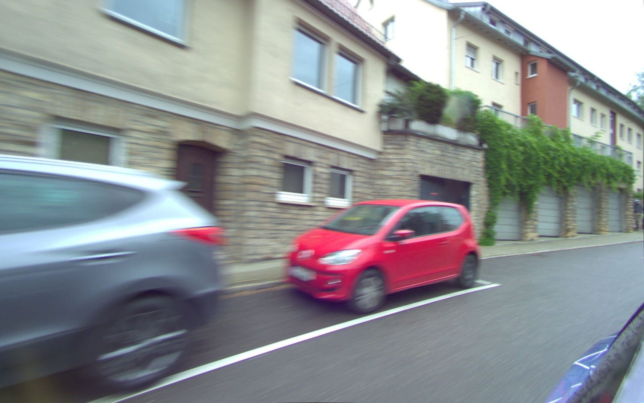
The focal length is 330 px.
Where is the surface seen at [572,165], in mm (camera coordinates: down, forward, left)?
(-1211, 13181, -10067)

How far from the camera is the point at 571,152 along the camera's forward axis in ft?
43.2

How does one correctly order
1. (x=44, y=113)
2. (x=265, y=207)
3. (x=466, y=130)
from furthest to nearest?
1. (x=466, y=130)
2. (x=265, y=207)
3. (x=44, y=113)

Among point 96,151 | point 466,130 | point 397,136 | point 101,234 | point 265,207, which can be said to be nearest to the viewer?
point 101,234

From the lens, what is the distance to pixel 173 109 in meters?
6.19

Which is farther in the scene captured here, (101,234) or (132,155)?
(132,155)

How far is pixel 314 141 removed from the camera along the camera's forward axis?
810 centimetres

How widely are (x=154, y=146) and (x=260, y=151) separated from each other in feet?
6.56

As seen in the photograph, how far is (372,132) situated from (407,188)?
73.7 inches

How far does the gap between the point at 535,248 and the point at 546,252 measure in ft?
1.79

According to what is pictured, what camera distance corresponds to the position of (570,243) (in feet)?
37.3

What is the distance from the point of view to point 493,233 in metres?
11.5

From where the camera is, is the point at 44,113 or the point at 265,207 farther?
the point at 265,207

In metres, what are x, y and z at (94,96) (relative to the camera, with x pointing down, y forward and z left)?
(-1.56, 5.35, 3.59)

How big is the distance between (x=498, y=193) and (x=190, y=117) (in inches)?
387

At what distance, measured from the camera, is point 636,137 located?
107ft

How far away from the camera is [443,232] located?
5311 millimetres

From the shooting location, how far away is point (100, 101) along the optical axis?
5.39m

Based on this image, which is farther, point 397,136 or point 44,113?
point 397,136

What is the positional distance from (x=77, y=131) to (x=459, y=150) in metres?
9.93

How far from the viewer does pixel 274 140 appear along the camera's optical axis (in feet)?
23.8

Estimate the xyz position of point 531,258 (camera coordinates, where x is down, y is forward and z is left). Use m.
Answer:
(1.51, 8.69, -5.56)

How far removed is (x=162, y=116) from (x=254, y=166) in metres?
1.92
